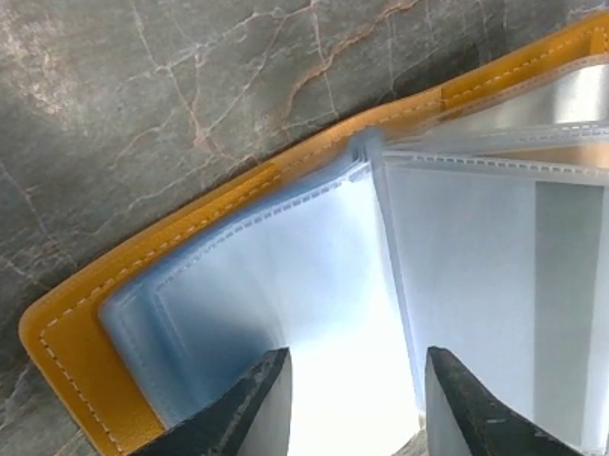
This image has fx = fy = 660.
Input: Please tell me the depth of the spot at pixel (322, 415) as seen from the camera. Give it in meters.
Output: 0.167 meters
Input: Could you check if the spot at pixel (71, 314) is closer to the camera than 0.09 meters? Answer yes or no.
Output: no
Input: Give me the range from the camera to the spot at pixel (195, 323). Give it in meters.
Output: 0.133 meters
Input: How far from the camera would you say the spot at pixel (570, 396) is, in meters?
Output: 0.144 meters
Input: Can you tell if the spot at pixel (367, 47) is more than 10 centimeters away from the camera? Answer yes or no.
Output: yes
